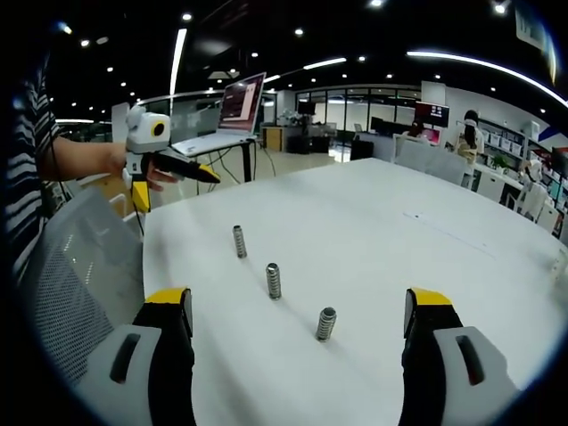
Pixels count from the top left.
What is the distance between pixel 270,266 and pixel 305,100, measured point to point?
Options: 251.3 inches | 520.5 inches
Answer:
251.3 inches
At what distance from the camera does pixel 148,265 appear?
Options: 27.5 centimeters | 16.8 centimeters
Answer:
27.5 centimeters
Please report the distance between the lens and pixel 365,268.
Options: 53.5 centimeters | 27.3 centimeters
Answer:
27.3 centimeters
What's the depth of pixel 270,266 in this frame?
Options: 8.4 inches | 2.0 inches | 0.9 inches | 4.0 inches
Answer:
8.4 inches
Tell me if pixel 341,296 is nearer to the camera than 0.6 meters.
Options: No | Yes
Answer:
Yes
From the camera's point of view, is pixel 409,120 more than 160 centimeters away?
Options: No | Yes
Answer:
Yes
